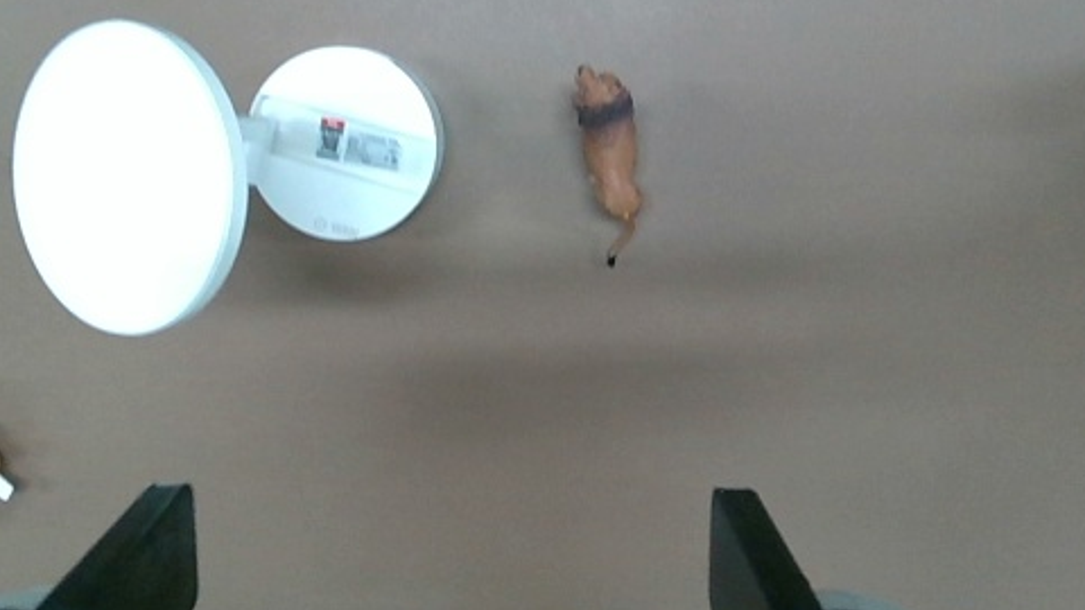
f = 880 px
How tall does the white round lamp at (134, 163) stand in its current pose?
25.3 cm
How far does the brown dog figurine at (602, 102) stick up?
6.4 cm
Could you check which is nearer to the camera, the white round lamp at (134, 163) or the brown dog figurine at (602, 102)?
the white round lamp
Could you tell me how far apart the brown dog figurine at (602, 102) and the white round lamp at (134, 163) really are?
25.2 cm
